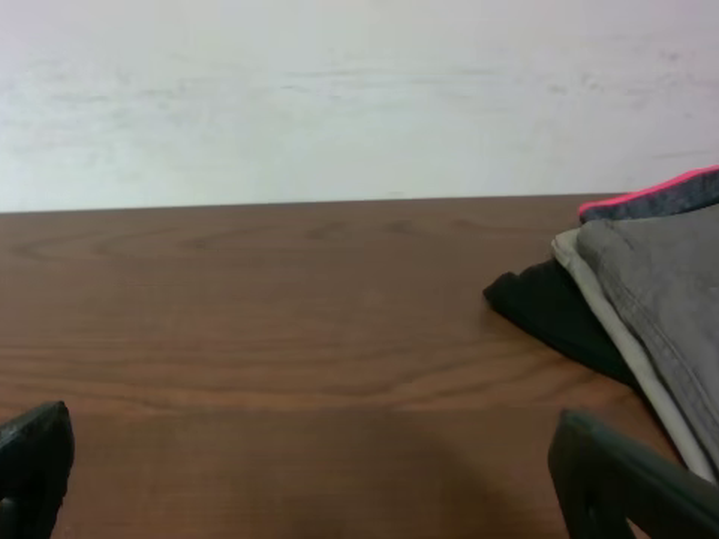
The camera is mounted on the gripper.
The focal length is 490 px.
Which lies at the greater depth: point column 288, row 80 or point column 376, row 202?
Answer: Point column 376, row 202 sits farther back.
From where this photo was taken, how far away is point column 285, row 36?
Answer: That's 50.7 centimeters.
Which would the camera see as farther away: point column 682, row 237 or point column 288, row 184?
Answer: Point column 288, row 184 is further away.
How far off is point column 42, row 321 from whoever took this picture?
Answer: Somewhere near 39.4 centimeters.
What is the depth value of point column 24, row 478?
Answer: The depth is 7.5 centimeters.
